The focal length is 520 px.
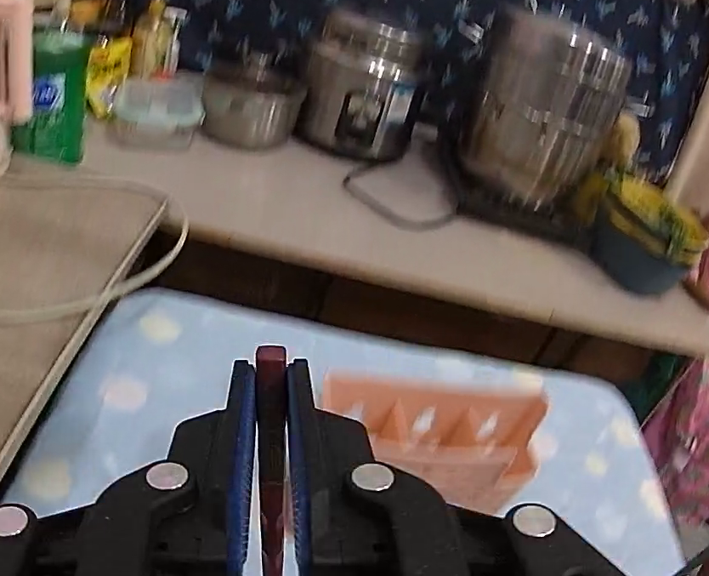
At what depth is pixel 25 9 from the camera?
1.389ft

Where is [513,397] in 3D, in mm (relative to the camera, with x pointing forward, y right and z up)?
(406, 131, -89)

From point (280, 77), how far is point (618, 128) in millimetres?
677

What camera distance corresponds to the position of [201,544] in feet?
0.225

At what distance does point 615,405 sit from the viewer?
2.138ft

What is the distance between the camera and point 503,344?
0.917m

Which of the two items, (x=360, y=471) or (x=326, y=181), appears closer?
(x=360, y=471)

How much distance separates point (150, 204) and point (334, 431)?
58.4cm

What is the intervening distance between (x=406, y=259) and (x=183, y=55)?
0.804 meters

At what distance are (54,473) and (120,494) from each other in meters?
0.384

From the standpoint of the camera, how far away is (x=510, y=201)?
898 millimetres

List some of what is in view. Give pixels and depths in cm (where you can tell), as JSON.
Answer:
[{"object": "basket", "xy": [431, 427], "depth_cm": 41.2}, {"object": "dark red chopstick", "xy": [271, 538]}]

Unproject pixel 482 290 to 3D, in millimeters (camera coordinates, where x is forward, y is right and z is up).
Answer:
(728, 182, -6)

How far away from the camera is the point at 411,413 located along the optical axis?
1.307 ft

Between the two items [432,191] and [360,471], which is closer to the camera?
[360,471]

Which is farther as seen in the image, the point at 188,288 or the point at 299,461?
the point at 188,288

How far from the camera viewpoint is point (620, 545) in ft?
1.511

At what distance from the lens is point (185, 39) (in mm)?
1091
